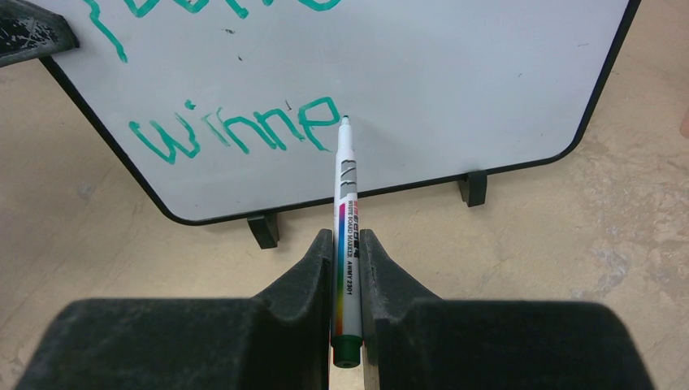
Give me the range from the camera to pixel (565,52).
It's 19.2cm away.

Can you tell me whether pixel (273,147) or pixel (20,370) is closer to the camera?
Pixel (273,147).

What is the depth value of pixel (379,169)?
About 24.0cm from the camera.

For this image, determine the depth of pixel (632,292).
Depth: 26.7cm.

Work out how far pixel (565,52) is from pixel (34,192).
About 40.7cm.

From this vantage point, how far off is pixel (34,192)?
It's roughly 29.5cm from the lens.

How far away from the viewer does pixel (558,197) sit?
Maybe 27.8cm.

